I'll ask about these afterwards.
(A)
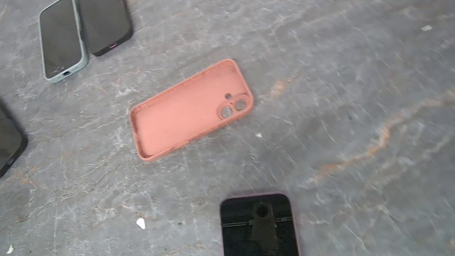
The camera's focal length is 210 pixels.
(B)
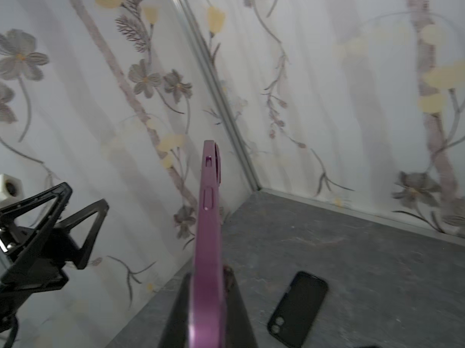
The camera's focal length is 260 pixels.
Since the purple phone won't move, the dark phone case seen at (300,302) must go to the left in the image to meet it.
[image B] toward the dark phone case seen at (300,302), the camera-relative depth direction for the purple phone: farther
